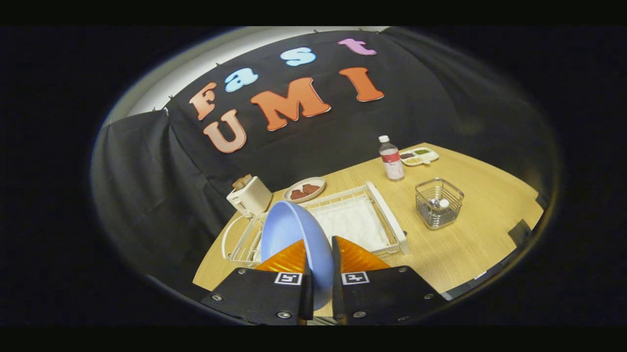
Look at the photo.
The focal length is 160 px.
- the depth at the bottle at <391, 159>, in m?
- 0.455 metres
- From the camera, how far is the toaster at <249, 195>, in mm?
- 632 millimetres
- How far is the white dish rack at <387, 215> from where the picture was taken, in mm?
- 235 millimetres
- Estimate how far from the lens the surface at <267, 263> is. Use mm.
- 94 millimetres
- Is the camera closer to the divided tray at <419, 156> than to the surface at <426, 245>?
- No
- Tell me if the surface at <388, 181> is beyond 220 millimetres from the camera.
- Yes
